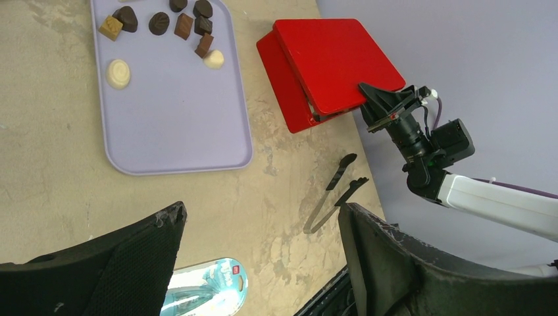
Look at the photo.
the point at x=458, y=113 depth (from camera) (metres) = 0.632
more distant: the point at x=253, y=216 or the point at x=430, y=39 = point at x=430, y=39
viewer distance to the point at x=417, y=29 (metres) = 0.651
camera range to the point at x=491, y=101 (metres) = 0.585
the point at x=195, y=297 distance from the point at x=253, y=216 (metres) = 0.147
